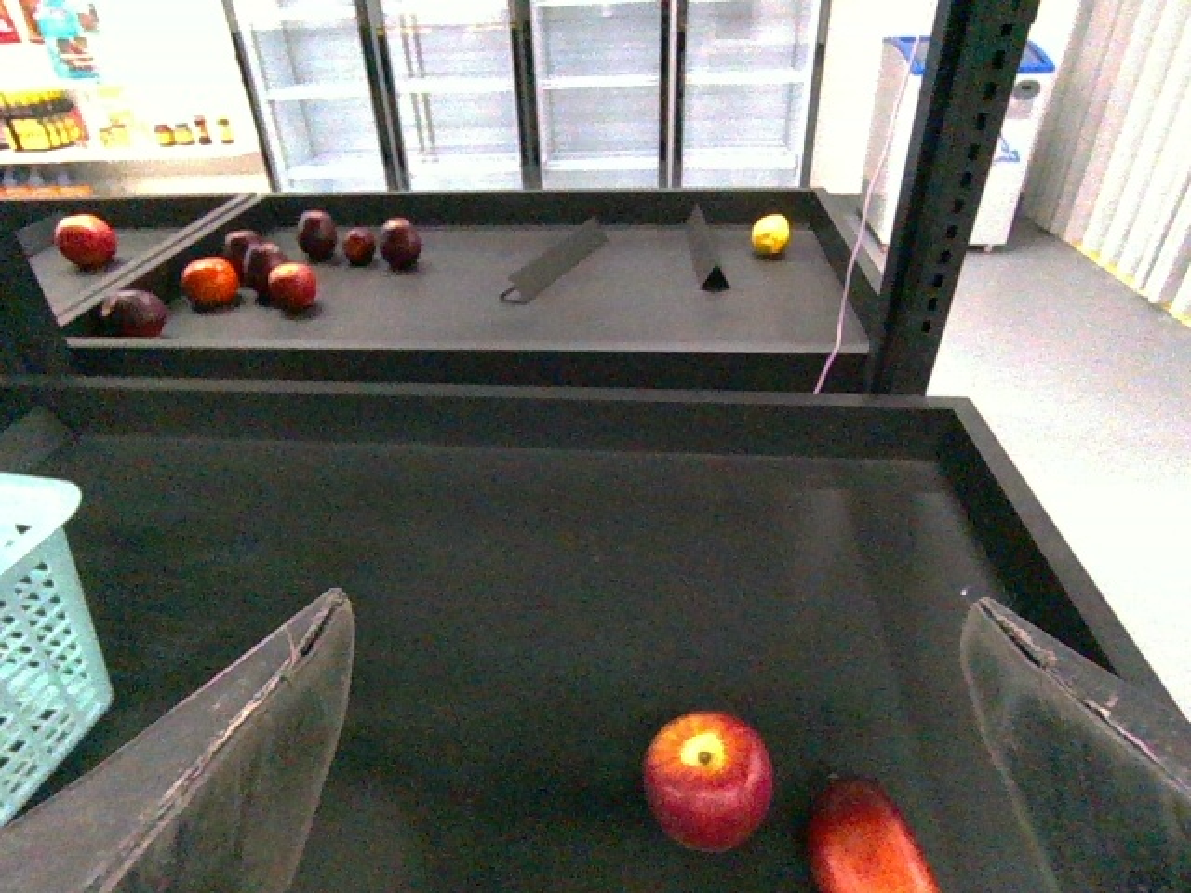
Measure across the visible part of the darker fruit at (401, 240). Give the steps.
Physical size ≈ 8.8 cm
Opposite edges: (401, 218), (401, 268)
Size in pixels = 268 − 218 = 50 px
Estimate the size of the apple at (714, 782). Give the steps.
Physical size ≈ 8.0 cm
Opposite edges: (644, 782), (773, 782)
Size in pixels = 773 − 644 = 129 px
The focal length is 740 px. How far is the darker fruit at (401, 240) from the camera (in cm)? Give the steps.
Distance = focal length × physical size / size in pixels = 740 × 8.8 / 50 = 130.2 cm
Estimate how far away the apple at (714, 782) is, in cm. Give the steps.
Distance = focal length × physical size / size in pixels = 740 × 8.0 / 129 = 45.9 cm
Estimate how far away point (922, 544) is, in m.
0.714
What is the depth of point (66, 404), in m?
0.891
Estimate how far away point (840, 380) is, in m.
0.886
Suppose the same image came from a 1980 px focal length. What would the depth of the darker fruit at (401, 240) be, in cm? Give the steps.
Distance = focal length × physical size / size in pixels = 1980 × 8.8 / 50 = 348.5 cm
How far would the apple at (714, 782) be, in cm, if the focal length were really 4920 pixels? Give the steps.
Distance = focal length × physical size / size in pixels = 4920 × 8.0 / 129 = 305.1 cm
